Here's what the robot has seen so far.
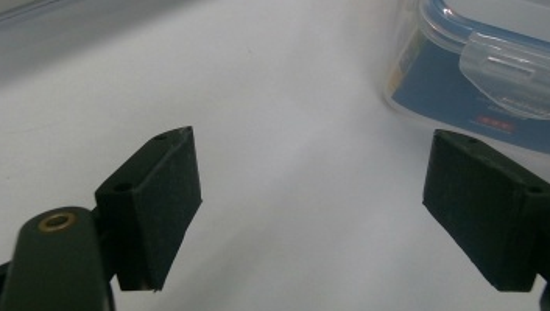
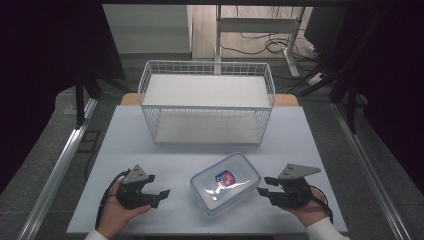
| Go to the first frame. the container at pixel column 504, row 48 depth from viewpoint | 13.4 centimetres |
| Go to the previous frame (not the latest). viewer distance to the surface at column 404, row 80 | 17.4 centimetres |
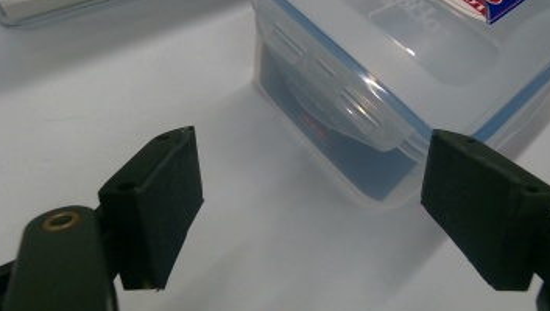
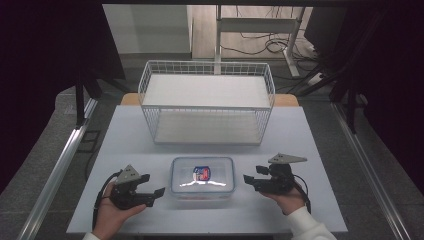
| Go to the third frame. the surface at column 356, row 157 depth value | 16.9 centimetres |
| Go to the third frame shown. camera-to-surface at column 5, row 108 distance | 17.5 centimetres |
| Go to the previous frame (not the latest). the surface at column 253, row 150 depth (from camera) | 18.1 centimetres |
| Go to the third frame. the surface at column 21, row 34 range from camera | 20.1 centimetres |
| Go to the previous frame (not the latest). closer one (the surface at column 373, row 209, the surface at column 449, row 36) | the surface at column 449, row 36 |
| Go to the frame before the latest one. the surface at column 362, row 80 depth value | 12.6 centimetres |
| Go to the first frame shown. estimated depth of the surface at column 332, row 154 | 17.5 centimetres |
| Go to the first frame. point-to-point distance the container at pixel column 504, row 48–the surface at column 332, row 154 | 8.7 centimetres |
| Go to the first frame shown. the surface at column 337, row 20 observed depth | 22.6 centimetres |
